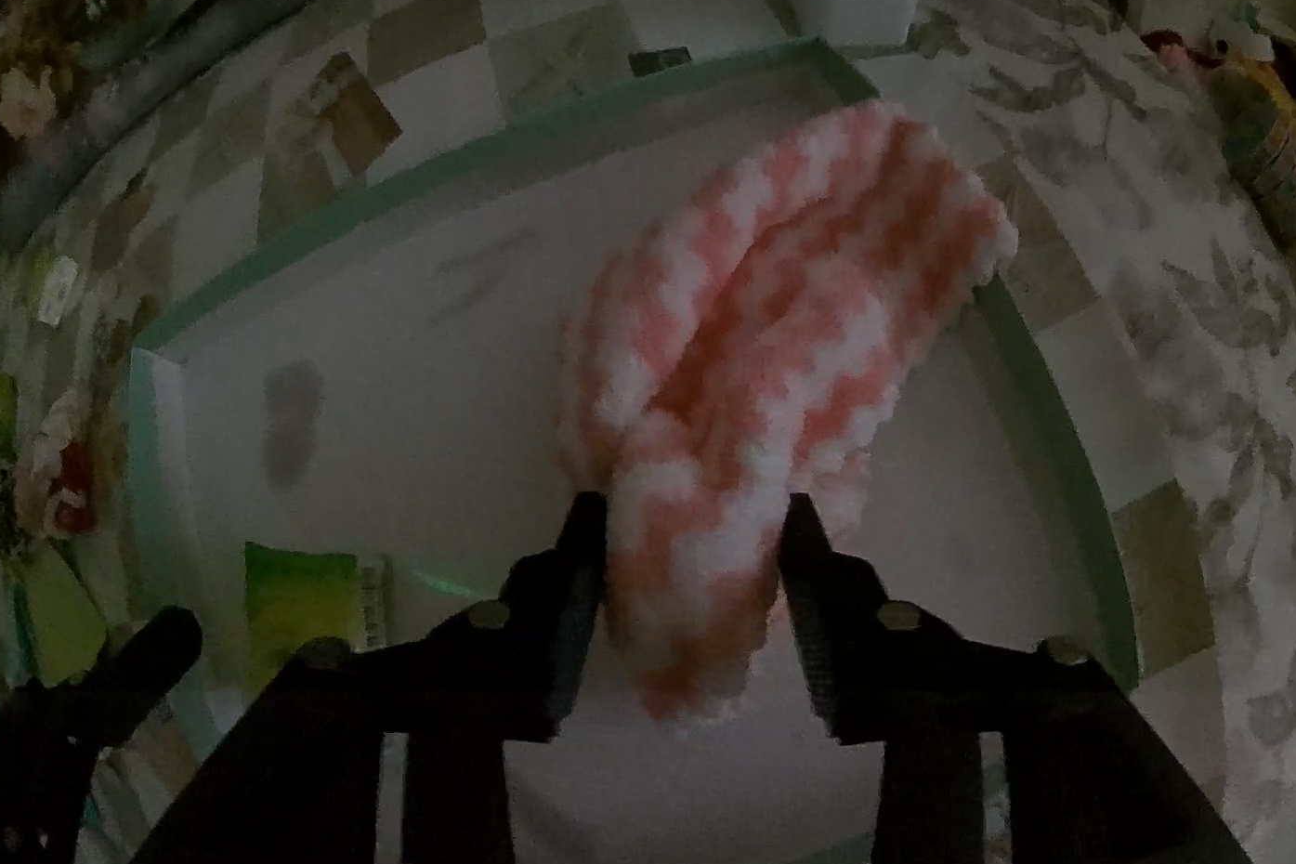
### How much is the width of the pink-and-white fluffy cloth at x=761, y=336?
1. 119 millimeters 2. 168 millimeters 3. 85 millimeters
3.

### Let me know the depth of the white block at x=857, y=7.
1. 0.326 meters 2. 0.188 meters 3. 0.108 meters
2.

